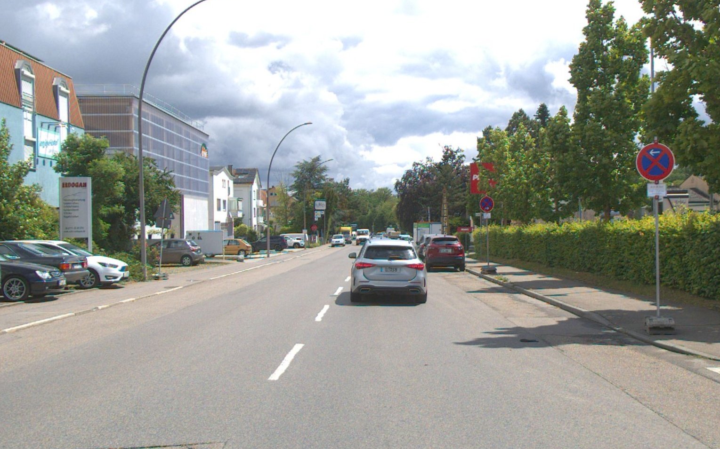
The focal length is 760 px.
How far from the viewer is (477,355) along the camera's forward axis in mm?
10016

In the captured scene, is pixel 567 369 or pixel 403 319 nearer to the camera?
pixel 567 369

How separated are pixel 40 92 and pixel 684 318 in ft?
129

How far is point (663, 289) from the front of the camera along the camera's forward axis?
1767 centimetres

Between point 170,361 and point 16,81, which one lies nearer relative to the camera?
point 170,361

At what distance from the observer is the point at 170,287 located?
26124mm

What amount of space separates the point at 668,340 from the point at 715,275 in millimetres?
5071

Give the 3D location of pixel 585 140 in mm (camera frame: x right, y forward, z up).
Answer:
(6889, 22969, 2454)

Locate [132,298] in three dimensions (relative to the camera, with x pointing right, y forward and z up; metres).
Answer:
(-6.28, 21.34, -1.96)

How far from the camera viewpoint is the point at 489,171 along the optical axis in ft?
169

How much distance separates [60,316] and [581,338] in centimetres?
1103

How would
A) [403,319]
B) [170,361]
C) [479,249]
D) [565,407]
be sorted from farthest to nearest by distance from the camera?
1. [479,249]
2. [403,319]
3. [170,361]
4. [565,407]

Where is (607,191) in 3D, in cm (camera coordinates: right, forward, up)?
(761, 2308, 99)

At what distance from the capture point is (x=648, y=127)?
15221 mm

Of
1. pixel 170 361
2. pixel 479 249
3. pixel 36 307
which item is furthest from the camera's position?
pixel 479 249

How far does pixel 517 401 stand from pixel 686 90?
27.8ft

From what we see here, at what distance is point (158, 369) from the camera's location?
913 centimetres

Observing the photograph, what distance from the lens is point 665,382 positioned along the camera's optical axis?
8.04 metres

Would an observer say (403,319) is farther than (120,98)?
No

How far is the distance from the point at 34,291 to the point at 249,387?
1316 cm

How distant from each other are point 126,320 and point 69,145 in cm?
2835

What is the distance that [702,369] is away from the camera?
8.95 m

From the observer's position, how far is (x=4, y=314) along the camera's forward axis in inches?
664
